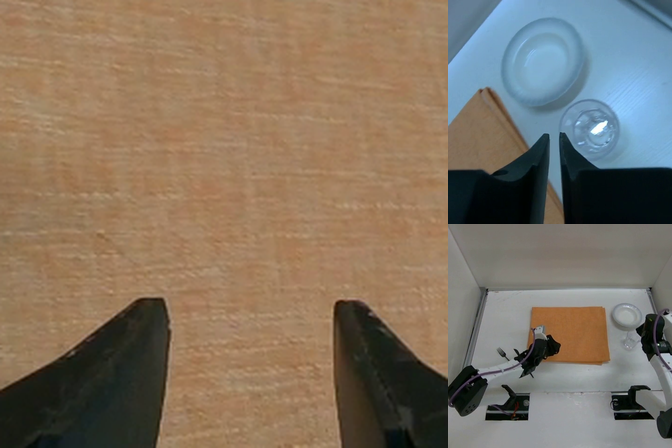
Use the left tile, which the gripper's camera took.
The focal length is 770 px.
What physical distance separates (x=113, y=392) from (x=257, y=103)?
157 mm

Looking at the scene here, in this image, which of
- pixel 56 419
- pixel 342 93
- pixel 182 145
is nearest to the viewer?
pixel 56 419

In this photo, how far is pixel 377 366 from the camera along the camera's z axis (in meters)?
0.11

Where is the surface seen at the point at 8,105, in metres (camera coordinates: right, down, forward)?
(-0.057, -0.031, 0.211)

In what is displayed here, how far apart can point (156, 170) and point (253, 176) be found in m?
0.03

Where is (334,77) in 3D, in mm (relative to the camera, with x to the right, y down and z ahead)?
(38, -50, 261)

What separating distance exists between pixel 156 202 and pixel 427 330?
0.347ft

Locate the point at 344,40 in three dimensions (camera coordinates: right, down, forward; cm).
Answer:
(4.2, -6.3, 26.5)

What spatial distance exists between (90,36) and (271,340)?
104mm

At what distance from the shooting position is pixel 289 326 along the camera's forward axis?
23.9 cm

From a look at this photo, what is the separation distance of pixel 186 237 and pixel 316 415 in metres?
0.07

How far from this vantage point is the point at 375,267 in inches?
10.11

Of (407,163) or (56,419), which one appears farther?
(407,163)

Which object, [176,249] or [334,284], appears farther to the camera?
[334,284]

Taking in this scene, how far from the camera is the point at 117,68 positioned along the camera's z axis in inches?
8.95

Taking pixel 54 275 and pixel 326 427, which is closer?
pixel 54 275

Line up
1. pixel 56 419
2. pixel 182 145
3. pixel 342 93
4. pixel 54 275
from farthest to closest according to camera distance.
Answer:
pixel 342 93 > pixel 182 145 > pixel 54 275 > pixel 56 419

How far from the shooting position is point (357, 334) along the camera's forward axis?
12.2 cm

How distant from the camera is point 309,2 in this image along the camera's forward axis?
261 mm

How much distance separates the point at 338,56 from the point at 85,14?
0.286 ft

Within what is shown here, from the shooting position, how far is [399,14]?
10.92 inches

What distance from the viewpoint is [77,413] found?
91 millimetres

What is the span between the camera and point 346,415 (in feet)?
0.44
